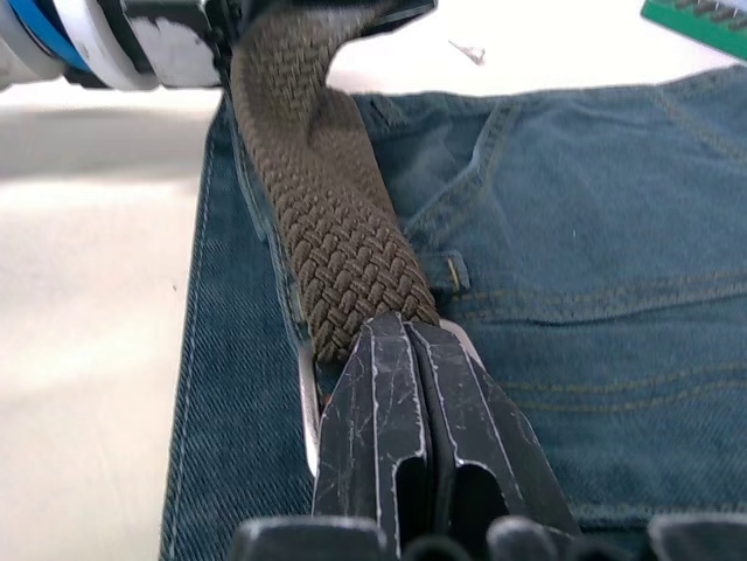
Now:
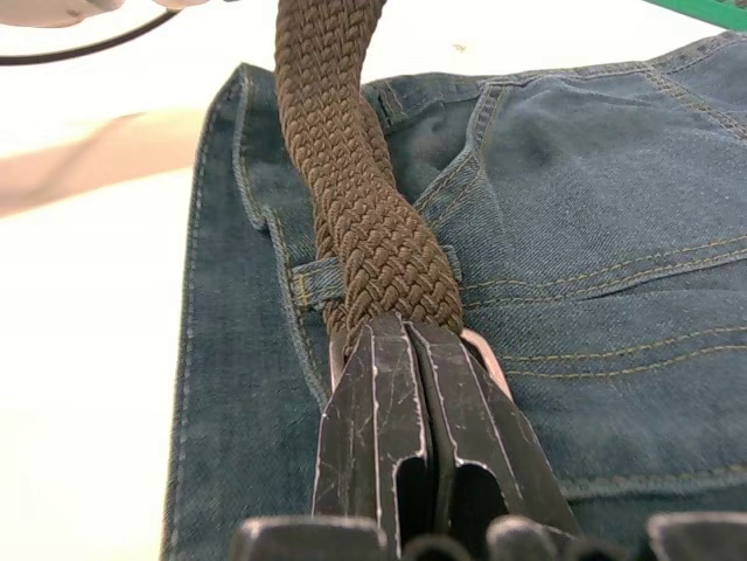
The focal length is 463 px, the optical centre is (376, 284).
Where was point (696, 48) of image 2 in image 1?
[707, 78]
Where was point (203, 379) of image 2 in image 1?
[204, 389]
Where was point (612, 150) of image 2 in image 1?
[620, 174]
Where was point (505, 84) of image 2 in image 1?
[516, 103]
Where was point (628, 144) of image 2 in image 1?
[636, 169]
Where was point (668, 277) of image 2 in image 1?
[671, 307]
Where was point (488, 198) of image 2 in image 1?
[497, 216]
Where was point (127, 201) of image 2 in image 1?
[133, 198]
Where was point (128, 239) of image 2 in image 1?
[133, 237]
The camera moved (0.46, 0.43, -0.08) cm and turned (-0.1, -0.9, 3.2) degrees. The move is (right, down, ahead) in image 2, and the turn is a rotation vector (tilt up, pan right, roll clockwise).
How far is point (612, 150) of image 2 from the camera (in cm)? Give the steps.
In image 1: (620, 174)
Lens distortion: small
With the camera's turn undone = (620, 174) rotated by (0.1, 0.9, -3.2) degrees = (623, 158)
Shift in x = 623 - 612 = 11 px
Pixels from centre = 623 - 376 = 247 px
Depth = (focal length * move right - pixels from centre * move ahead) / shift = (463 * 0.46 - 247 * (-0.08)) / 11 = (212.98 - (-19.76)) / 11 = 232.74 / 11 = 21.2 cm
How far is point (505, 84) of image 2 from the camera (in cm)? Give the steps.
In image 1: (516, 103)
Lens distortion: small
With the camera's turn undone = (516, 103) rotated by (0.1, 0.9, -3.2) degrees = (514, 93)
Shift in x = 514 - 505 = 9 px, too small to triangulate
Estimated depth: about 24.5 cm
